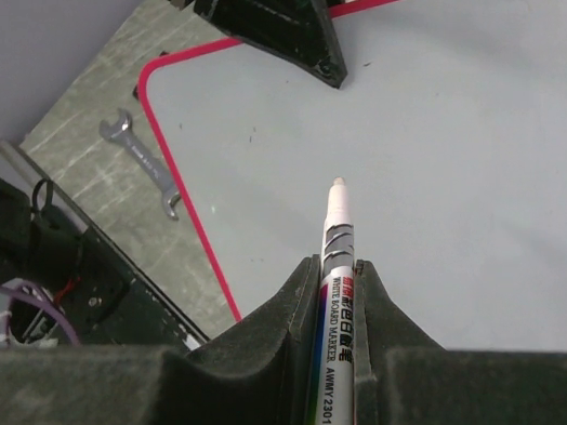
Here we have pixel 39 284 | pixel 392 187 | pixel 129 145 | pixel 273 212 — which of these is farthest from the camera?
pixel 129 145

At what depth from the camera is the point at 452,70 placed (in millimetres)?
245

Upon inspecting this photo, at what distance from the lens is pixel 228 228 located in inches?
14.07

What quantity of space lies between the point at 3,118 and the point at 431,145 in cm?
71.0

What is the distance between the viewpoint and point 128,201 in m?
0.613

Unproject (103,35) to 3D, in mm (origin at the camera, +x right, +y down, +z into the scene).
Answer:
(-282, -283, 794)

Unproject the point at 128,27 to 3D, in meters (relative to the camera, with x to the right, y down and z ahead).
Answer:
(-0.234, -0.284, 0.760)

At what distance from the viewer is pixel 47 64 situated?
76.4 centimetres

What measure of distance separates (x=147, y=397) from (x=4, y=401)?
10 millimetres

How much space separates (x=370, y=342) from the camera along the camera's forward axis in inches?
3.13

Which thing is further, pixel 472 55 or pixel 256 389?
pixel 472 55

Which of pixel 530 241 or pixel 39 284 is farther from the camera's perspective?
pixel 39 284

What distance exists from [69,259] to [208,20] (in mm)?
416

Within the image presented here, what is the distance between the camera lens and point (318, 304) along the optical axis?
0.099 metres

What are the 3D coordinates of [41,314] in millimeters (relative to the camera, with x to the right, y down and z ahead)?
(-275, 118, 590)

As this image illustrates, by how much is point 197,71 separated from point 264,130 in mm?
56

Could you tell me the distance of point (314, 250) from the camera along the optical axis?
0.331 metres

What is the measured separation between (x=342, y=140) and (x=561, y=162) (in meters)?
0.128

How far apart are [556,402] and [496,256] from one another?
0.276 m

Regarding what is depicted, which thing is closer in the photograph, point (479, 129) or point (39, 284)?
point (479, 129)

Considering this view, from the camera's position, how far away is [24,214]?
1.720ft

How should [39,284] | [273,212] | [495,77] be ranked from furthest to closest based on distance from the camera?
[39,284] > [273,212] > [495,77]

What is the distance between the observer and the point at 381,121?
0.274 m
